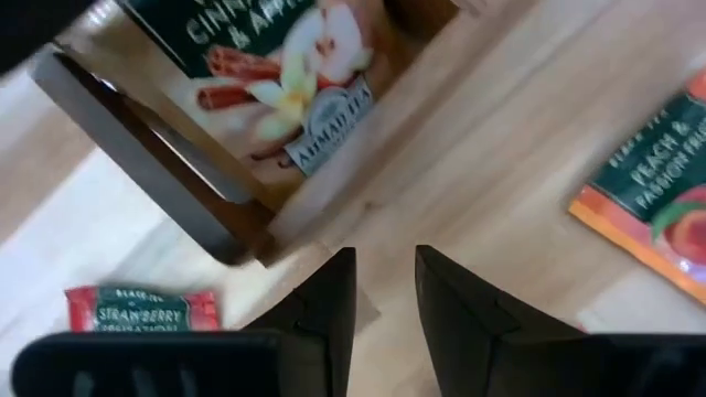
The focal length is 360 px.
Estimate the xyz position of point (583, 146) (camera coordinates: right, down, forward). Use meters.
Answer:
(0.080, -0.020, 0.125)

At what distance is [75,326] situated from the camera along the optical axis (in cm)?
14.9

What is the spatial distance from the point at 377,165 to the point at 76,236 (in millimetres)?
135

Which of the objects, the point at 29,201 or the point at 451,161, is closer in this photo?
the point at 451,161

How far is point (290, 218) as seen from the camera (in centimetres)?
9.6

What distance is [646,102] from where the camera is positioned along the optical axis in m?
0.122

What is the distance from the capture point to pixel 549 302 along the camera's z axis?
12.9cm

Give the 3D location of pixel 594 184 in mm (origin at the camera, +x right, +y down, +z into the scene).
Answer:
(83, -6, 123)

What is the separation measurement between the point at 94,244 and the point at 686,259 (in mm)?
228

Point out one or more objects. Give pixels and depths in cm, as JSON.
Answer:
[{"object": "tray", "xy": [167, 165], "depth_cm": 8.2}]

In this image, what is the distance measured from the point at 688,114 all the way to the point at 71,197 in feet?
0.786

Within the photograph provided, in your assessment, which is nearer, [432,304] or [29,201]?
[432,304]

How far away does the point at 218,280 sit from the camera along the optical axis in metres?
0.146

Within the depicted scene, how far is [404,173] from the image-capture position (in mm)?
134

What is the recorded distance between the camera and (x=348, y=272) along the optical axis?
0.086 meters

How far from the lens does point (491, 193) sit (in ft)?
0.426

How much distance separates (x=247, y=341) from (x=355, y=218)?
103 millimetres

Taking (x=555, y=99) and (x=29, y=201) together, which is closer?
(x=555, y=99)
